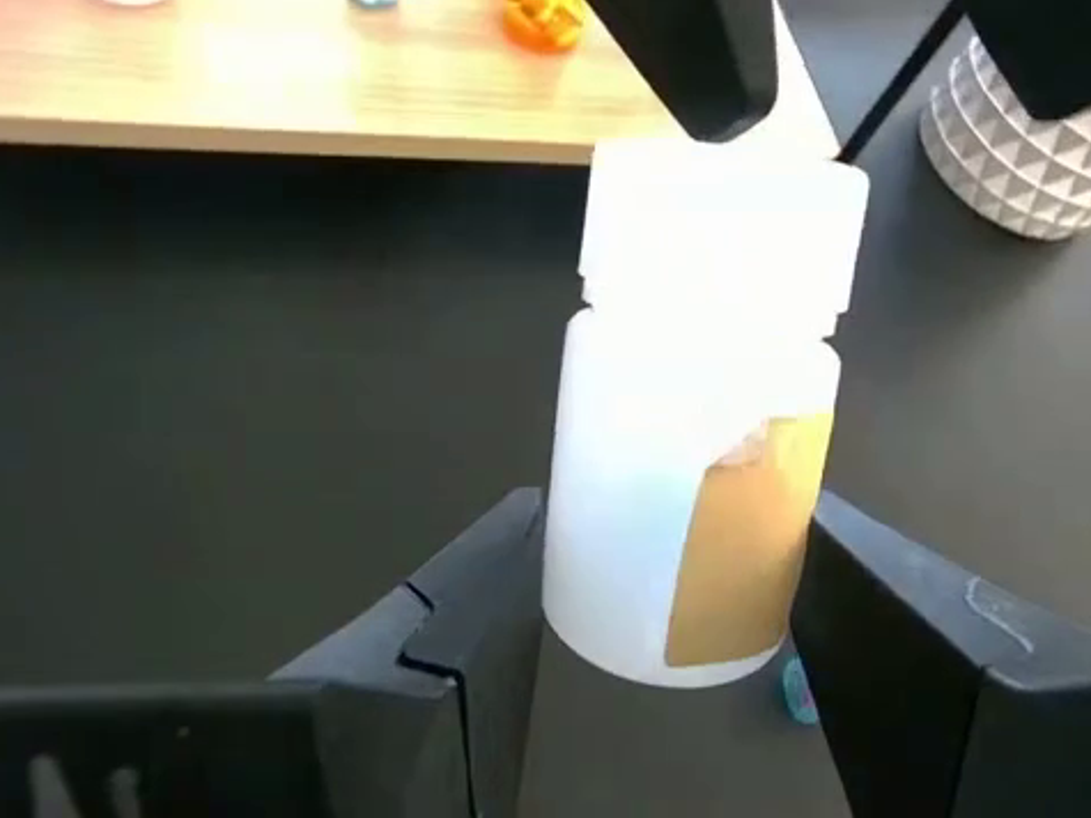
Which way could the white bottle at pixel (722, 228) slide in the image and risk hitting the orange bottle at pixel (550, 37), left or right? left
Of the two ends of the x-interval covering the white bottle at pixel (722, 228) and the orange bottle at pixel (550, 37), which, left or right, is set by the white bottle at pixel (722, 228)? right
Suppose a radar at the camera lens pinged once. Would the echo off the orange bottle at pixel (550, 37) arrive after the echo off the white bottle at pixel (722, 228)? yes
